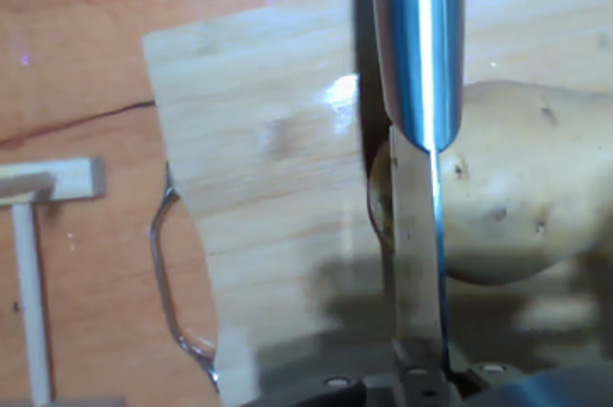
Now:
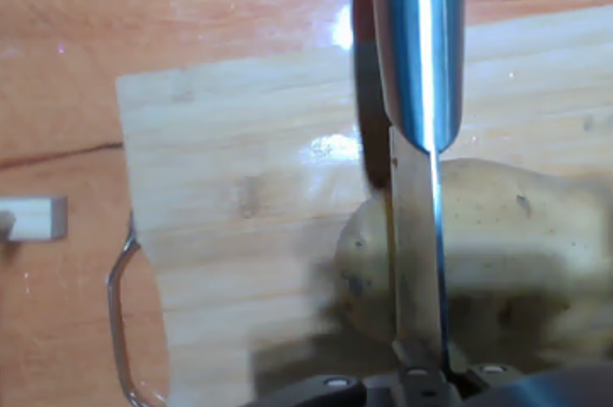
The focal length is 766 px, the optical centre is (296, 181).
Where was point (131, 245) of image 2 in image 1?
[170, 195]
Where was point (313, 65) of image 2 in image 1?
[330, 8]
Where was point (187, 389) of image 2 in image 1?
[235, 328]
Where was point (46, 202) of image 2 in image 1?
[85, 162]
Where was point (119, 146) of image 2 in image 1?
[150, 104]
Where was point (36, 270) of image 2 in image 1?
[79, 228]
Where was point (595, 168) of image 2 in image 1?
[611, 84]
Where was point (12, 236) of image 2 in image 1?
[54, 197]
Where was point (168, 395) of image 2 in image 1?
[217, 336]
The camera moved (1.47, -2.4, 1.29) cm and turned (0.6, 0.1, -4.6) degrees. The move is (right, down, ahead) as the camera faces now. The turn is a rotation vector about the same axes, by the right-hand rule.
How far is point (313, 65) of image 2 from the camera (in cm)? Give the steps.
Same point in image 1: (330, 8)
Lens distortion: small
Corrected for the turn = (330, 8) rotated by (-0.6, -0.1, 4.6) degrees = (342, 20)
Parallax in y = 20 − 65 = -45 px
Pixels from centre = 20 − 181 = -161 px
Depth = (focal length × move down − pixels from centre × move ahead) / parallax = (766 × (-2.4) − (-161) × 1.29) / (-45) = (-1838.4 − (-207.69)) / (-45) = -1630.71 / (-45) = 36.2 cm
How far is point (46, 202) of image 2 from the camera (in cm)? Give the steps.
Same point in image 1: (85, 162)
Lens distortion: small
Corrected for the turn = (85, 162) rotated by (-0.6, -0.1, 4.6) degrees = (86, 153)
Parallax in y = 153 − 202 = -49 px
Pixels from centre = 153 − 181 = -28 px
Depth = (focal length × move down − pixels from centre × move ahead) / parallax = (766 × (-2.4) − (-28) × 1.29) / (-49) = (-1838.4 − (-36.12)) / (-49) = -1802.28 / (-49) = 36.8 cm
